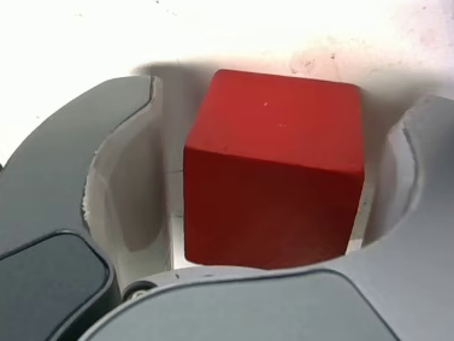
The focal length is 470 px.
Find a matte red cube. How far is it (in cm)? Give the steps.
Location: (273, 166)
Opposite edges: (184, 164), (363, 178)
Apparent span = sqrt((363 - 184)^2 + (178 - 164)^2) = 180 px
True span: about 3.9 cm
Distance = focal length * true span / apparent span = 470 * 3.9 / 180 = 10.2 cm
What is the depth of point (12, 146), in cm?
18.4
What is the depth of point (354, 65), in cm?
12.6
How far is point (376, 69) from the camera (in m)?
0.12
